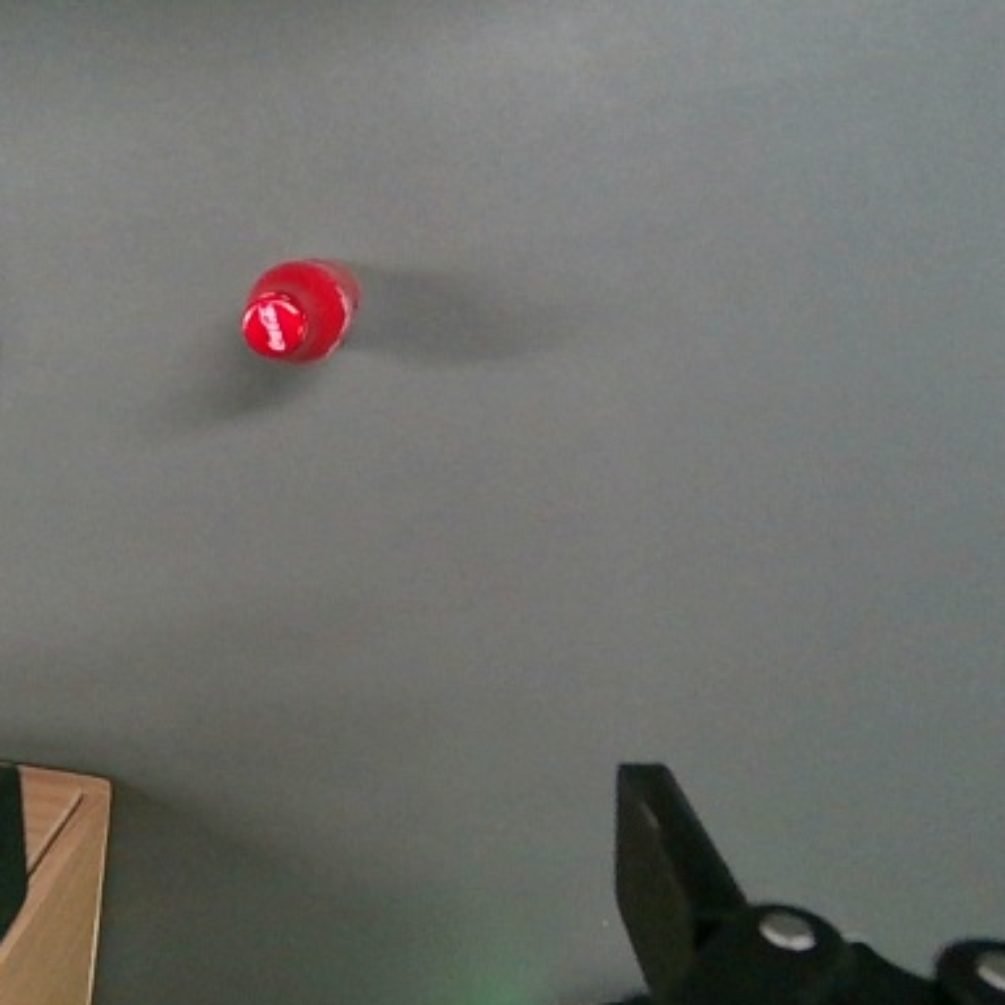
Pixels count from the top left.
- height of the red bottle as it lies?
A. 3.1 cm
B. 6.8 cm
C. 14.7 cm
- C
